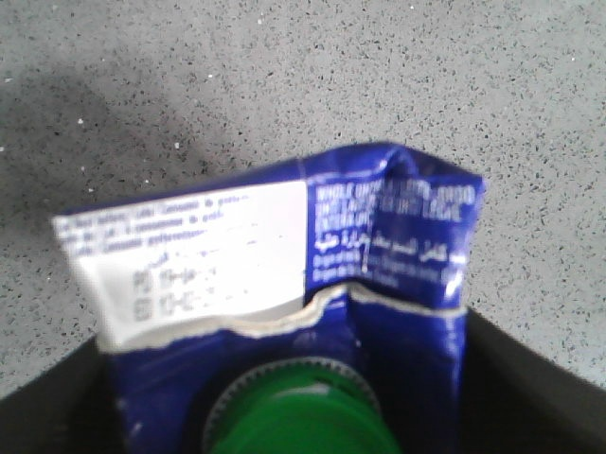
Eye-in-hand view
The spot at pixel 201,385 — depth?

77mm, roughly.

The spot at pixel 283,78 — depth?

293mm, roughly.

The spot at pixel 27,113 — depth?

284mm, roughly.

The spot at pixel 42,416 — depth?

67mm, roughly.

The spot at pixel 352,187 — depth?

76mm, roughly.

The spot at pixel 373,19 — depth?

300mm, roughly.

